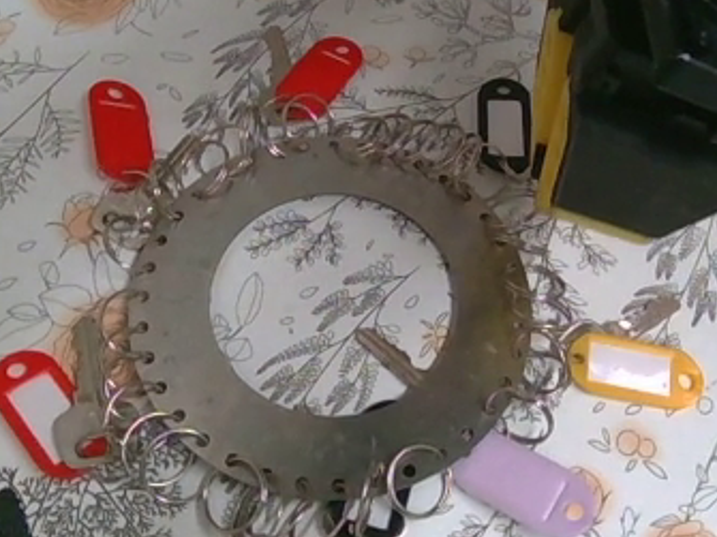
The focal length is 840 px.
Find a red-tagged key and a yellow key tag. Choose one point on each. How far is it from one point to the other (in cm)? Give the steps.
Red-tagged key: pixel (120, 125), depth ≈ 31.5 cm
Yellow key tag: pixel (615, 369), depth ≈ 28.7 cm
Gap across the image ≈ 20.1 cm
Depth gap = 31.5 - 28.7 = 2.8 cm
Distance = √(gap across the image² + depth gap²) = √(20.1² + 2.8²) = 20.3 cm
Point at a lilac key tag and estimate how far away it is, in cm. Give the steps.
Position in the image: (538, 493)
Opposite edges: (466, 457), (593, 521)
Size in pixels = √((593 - 466)² + (521 - 457)²) = 142 px
Actual size ≈ 4.4 cm
Depth = focal length · actual size / size in pixels = 840 · 4.4 / 142 = 26.0 cm
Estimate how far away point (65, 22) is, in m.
0.35
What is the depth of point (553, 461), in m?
0.28
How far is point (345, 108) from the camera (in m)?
0.34
